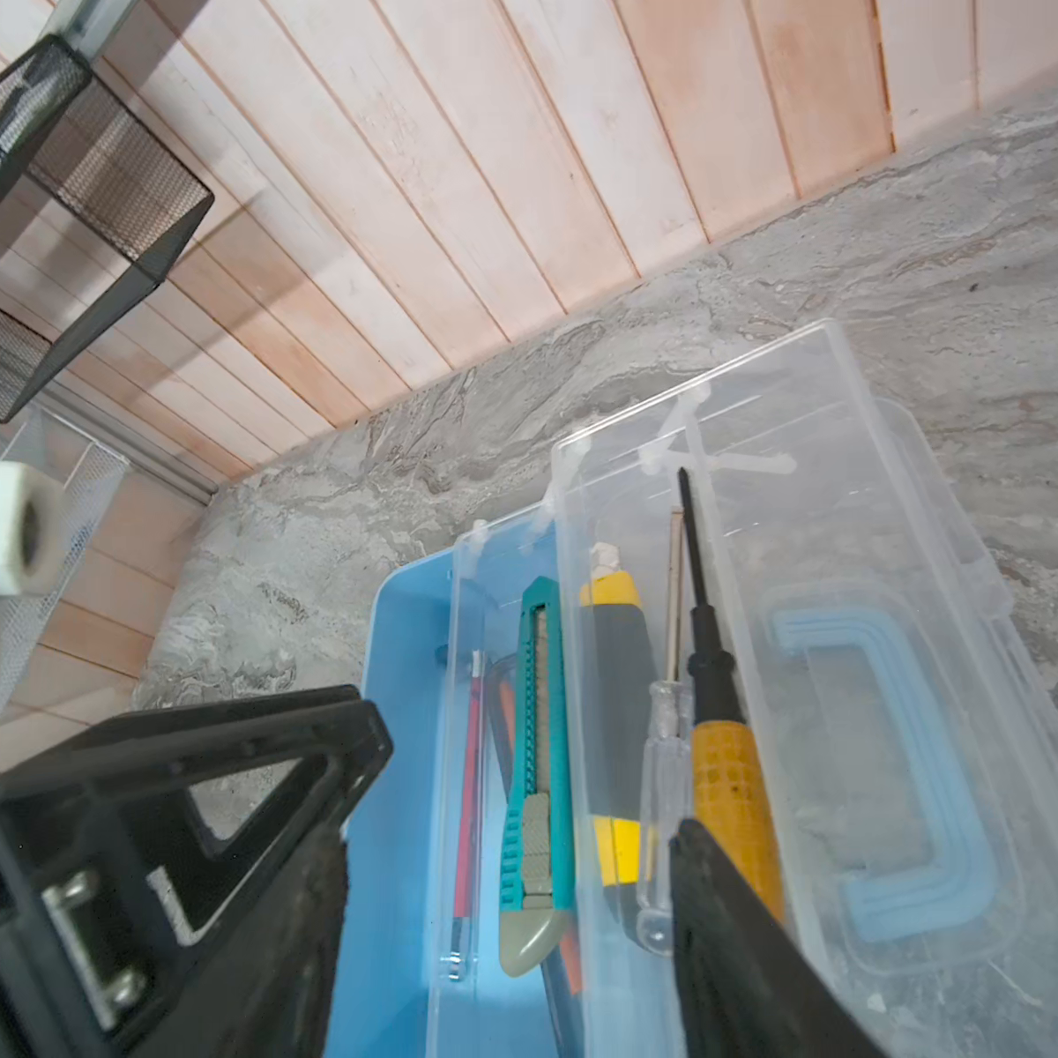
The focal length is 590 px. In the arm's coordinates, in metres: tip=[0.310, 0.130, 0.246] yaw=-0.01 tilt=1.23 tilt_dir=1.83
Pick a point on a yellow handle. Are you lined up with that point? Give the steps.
Yellow handle: pixel (733, 809)
Spot straight below the gripper: (824, 952)
Gap right in the picture: about 0.012 m (measured parallel to the ground, though from here the point appears left of the landing spot)
Gap up in the picture: about 0.025 m
Picture right, in the arm's axes = (cos(yaw), sin(yaw)) = (cos(-0.01), sin(-0.01)) = (1.000, -0.010)
Picture up, in the arm's axes = (-sin(yaw), cos(yaw)) = (0.010, 1.000)
Move = gap right * picture right + gap up * picture up = 0.012 * (1.000, -0.010) + 0.025 * (0.010, 1.000) = (0.012, 0.025) m
Target = tip + move = (0.310, 0.130) + (0.012, 0.025) = (0.322, 0.155) m
Distance to move = sqrt(0.012^2 + 0.025^2) = 0.028 m
Lined up (within 0.02 m)? 0.028 >= 0.02, so no
